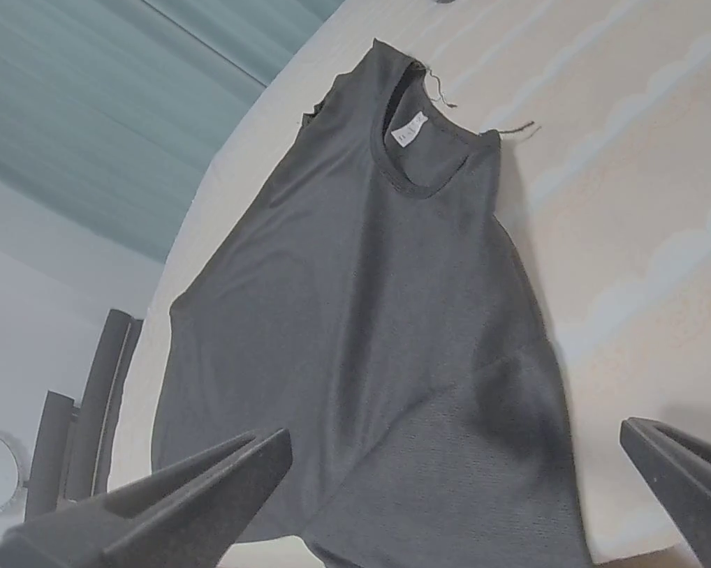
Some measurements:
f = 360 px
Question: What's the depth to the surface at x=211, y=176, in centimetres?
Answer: around 131 cm

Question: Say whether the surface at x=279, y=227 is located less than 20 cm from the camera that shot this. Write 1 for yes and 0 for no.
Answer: 0

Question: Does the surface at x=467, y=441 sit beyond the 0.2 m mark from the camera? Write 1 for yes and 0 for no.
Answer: 0

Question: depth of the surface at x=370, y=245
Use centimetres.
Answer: around 25 cm

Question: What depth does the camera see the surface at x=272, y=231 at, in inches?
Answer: around 17 in

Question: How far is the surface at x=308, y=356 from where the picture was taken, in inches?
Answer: around 11 in

